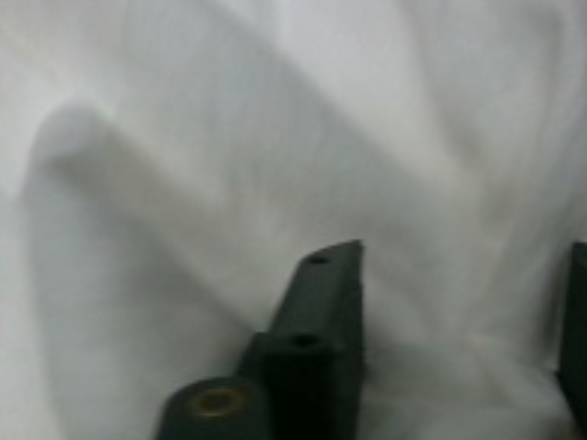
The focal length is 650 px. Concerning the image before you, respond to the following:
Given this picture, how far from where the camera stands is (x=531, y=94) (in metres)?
0.130

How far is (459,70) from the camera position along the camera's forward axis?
0.143 m

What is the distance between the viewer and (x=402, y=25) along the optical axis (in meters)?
0.158

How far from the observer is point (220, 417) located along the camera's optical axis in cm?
6.8

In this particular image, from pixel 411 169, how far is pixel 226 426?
79 mm

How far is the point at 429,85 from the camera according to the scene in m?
0.145

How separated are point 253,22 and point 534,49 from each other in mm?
72

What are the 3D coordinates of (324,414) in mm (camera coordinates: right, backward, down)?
(4, -72, 22)

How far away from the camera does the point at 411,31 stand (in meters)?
0.156

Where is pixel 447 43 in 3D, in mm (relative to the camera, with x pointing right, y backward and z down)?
(36, -149, -41)

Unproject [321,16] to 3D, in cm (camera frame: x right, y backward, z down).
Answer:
(0.8, -16.8, -5.1)

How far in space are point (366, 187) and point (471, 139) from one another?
0.078ft

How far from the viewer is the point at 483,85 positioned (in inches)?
5.42

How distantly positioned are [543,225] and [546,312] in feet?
0.051

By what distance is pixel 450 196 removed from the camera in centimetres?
12.5

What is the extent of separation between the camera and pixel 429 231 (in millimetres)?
121

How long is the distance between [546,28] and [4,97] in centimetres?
14.1
